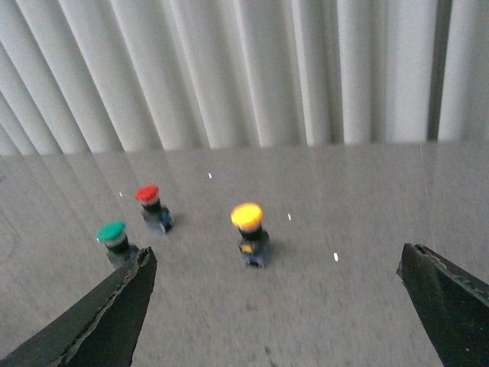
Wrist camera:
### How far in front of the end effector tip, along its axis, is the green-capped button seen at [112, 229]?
0.241 meters.

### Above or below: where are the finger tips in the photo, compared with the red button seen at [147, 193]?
Below.

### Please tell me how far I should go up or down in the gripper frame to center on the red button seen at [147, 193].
Down: 0.175 meters.

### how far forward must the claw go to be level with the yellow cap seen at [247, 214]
0.222 meters.

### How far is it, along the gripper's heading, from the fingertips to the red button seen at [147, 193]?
0.327 meters.

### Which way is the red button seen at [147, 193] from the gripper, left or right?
Left.

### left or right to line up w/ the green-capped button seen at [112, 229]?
Left.

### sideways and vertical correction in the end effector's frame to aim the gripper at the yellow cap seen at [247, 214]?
Left: 0.006 meters, down: 0.140 meters.

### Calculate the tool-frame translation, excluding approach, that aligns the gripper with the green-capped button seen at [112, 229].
Left: 0.183 meters, down: 0.179 meters.

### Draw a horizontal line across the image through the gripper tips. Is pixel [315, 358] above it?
No.

